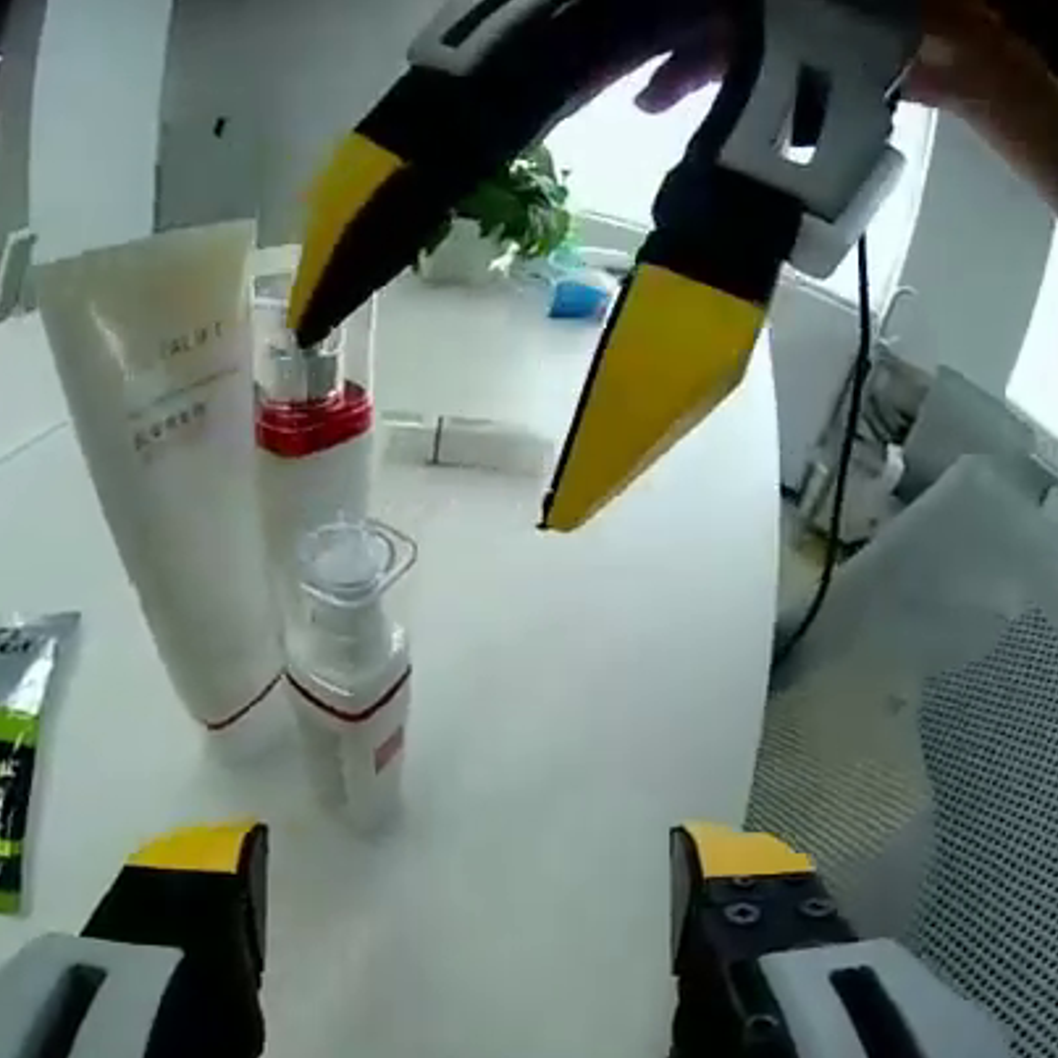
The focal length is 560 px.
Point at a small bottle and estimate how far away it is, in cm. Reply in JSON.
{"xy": [350, 670], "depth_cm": 13.1}
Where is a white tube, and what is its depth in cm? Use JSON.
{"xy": [148, 318], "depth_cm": 9.5}
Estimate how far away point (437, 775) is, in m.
0.214
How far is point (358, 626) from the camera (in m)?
0.125
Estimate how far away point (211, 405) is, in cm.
12.3
